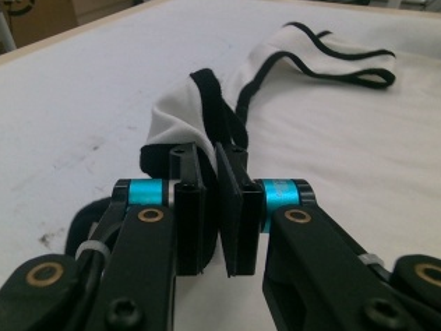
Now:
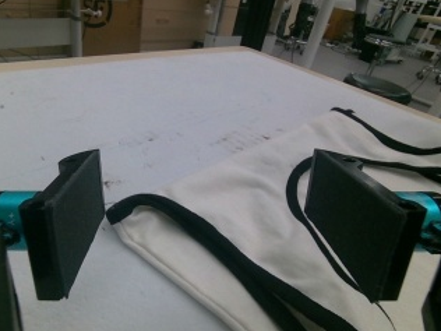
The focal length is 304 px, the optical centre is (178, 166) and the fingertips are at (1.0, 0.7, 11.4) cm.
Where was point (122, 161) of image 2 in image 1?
[61, 194]
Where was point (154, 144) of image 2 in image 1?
[101, 153]
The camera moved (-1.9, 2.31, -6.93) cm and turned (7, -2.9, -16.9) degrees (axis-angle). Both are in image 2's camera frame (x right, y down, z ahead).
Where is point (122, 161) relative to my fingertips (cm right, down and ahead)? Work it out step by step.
Same point in image 1: (61, 194)
Lens distortion: small
Corrected for the turn = (61, 194) rotated by (-7, 2.9, 16.9) degrees = (68, 198)
Shift in x = 68 - 122 = -54 px
Pixels from centre = 68 - 178 = -110 px
Depth = (focal length * move right - pixels from centre * move ahead) / shift = (304 * (-1.9) - (-110) * (-6.93)) / (-54) = (-577.6 - 762.3) / (-54) = -1339.9 / (-54) = 24.8 cm
Right of the camera = (x - centre x) * depth / focal length = (122 - 178) * 24.8 / 304 = -4.6 cm
Down from the camera = (y - centre y) * depth / focal length = (161 - 166) * 24.8 / 304 = -0.4 cm
From the fingertips = (right, down, depth) - fingertips = (-4.6, -0.4, 24.8) - (1.0, 0.7, 11.4) = (-5.6, -1.1, 13.4) cm
Between the fingers? no
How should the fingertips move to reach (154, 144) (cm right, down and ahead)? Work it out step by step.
Same point in image 1: (101, 153)
Lens distortion: small
Corrected for the turn = (101, 153) rotated by (-7, 2.9, 16.9) degrees = (119, 170)
Shift in x = 119 - 154 = -35 px
Pixels from centre = 119 - 178 = -59 px
Depth = (focal length * move right - pixels from centre * move ahead) / shift = (304 * (-1.9) - (-59) * (-6.93)) / (-35) = (-577.6 - 408.87) / (-35) = -986.47 / (-35) = 28.2 cm
Right of the camera = (x - centre x) * depth / focal length = (154 - 178) * 28.2 / 304 = -2.2 cm
Down from the camera = (y - centre y) * depth / focal length = (144 - 166) * 28.2 / 304 = -2.0 cm
From the fingertips = (right, down, depth) - fingertips = (-2.2, -2.0, 28.2) - (1.0, 0.7, 11.4) = (-3.2, -2.7, 16.8) cm
Between the fingers? no
